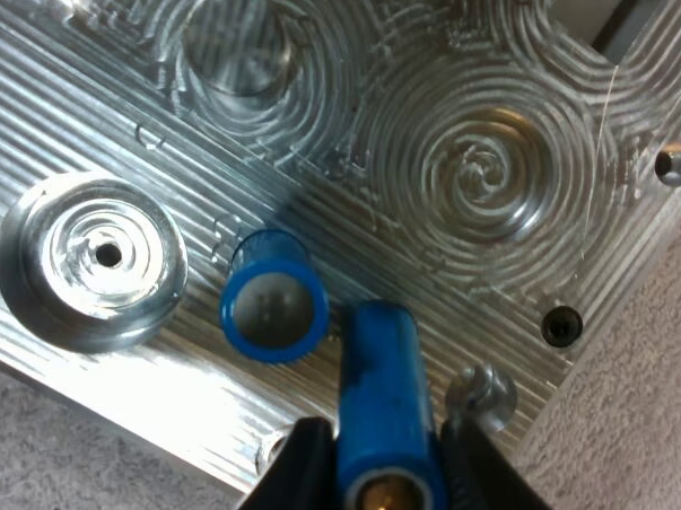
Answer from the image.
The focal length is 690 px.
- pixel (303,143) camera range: 15 centimetres
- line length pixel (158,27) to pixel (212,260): 5 centimetres
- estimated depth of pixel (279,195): 15 centimetres
